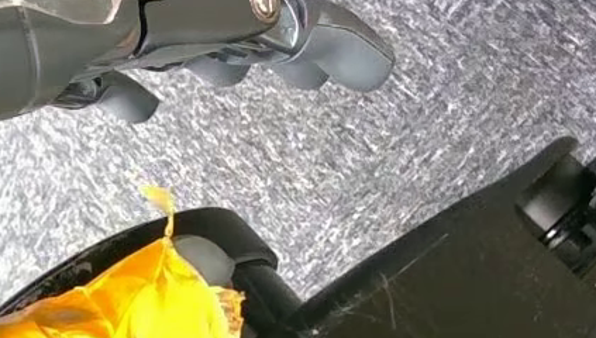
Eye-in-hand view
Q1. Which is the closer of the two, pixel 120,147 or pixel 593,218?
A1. I'd say pixel 593,218.

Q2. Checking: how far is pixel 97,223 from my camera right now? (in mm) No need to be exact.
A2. The depth is 741 millimetres.

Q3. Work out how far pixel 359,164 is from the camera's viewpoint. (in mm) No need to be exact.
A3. The camera is 610 millimetres from pixel 359,164.

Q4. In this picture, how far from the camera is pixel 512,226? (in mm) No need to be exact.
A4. The depth is 162 millimetres.

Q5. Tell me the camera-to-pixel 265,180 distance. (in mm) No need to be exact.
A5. It's roughly 651 millimetres from the lens.

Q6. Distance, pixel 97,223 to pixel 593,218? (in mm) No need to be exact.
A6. Close to 647 millimetres.

